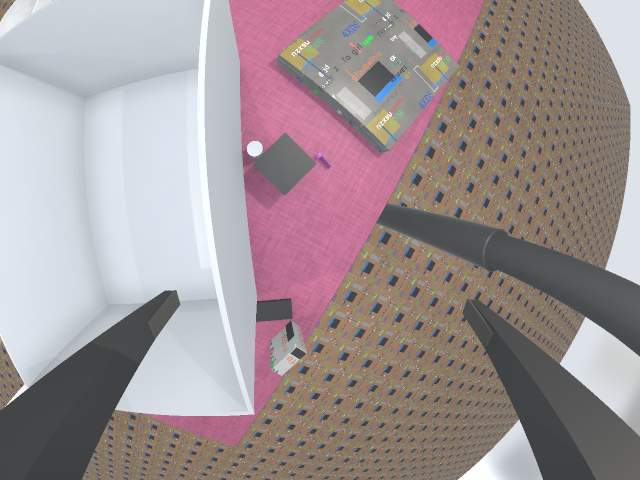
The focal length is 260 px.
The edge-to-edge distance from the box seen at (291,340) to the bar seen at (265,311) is 0.6 centimetres.
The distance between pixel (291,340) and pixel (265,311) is 6.3 centimetres.
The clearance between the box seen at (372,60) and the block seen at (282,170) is 8.3 centimetres.
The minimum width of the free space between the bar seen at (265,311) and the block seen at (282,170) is 16.0 centimetres.
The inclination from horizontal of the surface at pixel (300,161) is 0°.
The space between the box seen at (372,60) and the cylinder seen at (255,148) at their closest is 11.0 centimetres.
